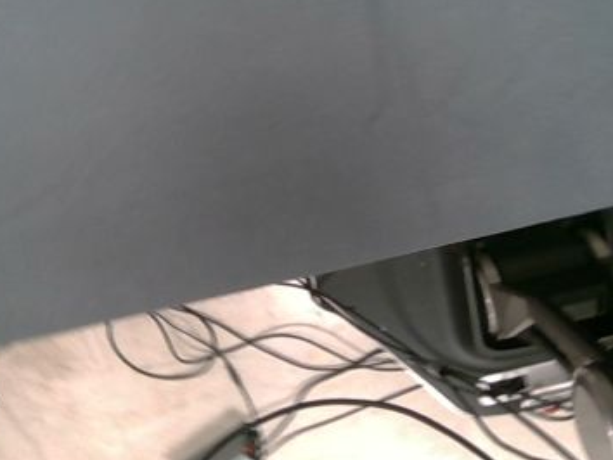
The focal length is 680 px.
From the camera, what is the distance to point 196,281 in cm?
30.7

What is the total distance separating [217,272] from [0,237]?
0.10 meters

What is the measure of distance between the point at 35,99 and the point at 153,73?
4.8cm

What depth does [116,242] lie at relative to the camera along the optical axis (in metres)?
0.29

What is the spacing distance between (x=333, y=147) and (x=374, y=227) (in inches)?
1.67

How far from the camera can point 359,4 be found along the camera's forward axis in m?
0.26

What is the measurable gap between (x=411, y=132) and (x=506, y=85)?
42 millimetres

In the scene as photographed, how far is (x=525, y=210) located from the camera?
304 millimetres

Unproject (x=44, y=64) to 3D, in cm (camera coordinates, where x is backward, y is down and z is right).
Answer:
(-25.6, -6.4, -10.2)

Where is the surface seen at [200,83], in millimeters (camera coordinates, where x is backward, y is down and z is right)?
(-266, -58, -42)

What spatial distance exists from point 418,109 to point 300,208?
64 mm

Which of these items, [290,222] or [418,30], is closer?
[418,30]

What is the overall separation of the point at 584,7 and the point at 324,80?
104 millimetres

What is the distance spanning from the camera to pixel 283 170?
0.939 ft

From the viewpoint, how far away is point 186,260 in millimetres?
302

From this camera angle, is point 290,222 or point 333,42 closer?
point 333,42

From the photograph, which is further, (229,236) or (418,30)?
(229,236)

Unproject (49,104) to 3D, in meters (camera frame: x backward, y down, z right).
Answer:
(-0.263, -0.050, -0.103)

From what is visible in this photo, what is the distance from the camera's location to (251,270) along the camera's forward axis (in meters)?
0.31

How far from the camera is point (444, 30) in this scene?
0.27 m

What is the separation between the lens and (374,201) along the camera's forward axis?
0.972 feet
